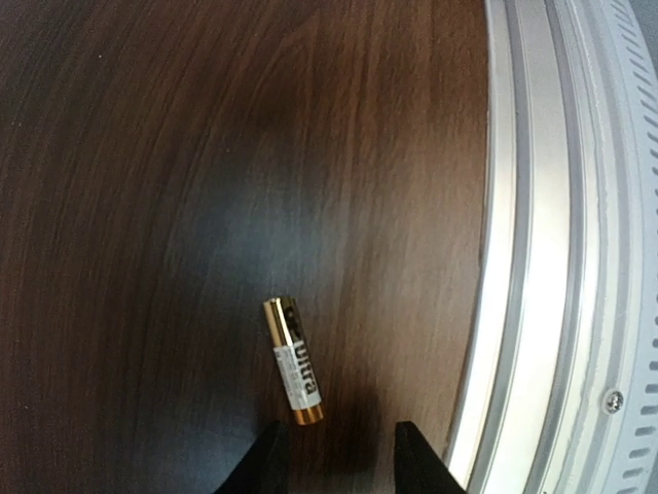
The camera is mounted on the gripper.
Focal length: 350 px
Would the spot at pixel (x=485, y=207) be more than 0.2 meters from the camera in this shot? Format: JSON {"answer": false}
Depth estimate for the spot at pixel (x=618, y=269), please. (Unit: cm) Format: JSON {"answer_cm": 11.9}
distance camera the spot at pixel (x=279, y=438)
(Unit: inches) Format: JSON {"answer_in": 3.2}
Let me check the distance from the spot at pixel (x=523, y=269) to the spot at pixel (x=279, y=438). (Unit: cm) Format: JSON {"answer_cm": 10.4}
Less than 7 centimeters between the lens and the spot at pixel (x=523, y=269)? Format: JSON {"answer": false}
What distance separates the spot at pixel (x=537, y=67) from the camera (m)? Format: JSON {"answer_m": 0.132}
